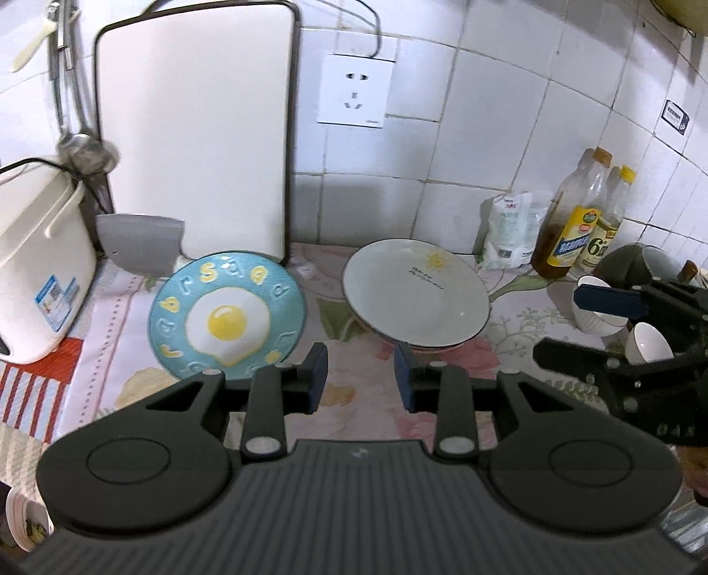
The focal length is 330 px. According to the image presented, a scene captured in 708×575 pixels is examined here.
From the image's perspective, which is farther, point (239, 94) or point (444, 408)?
point (239, 94)

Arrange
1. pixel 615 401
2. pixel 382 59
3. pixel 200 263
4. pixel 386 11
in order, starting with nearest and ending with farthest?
1. pixel 615 401
2. pixel 386 11
3. pixel 382 59
4. pixel 200 263

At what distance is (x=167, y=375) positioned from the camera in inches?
12.95

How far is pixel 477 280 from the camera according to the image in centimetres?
45.6

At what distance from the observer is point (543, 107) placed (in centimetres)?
38.8

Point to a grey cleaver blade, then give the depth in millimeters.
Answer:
(140,241), 407 millimeters

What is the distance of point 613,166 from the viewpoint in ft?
1.492

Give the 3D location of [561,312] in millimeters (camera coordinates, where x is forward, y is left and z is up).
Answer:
(489, -354, -67)

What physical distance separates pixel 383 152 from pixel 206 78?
256 millimetres

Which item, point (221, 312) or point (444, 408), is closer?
point (444, 408)

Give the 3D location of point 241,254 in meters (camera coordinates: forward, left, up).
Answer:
(0.435, 0.159, 0.027)

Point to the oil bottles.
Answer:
[575, 221]

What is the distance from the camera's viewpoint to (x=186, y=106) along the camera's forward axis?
0.324 m

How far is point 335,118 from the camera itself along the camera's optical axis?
15.30 inches

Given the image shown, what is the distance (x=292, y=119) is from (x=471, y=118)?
24.3 centimetres

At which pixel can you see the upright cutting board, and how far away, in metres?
(195, 133), 0.346 metres

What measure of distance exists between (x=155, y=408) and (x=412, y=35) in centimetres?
42.9

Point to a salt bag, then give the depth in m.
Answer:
(511,235), 0.495 m

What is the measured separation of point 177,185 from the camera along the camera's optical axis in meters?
0.383

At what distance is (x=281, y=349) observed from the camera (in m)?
0.364

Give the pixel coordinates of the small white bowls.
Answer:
[646, 345]

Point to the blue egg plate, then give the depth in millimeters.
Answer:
[227, 321], 390 millimeters

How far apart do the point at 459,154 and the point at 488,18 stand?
209 mm
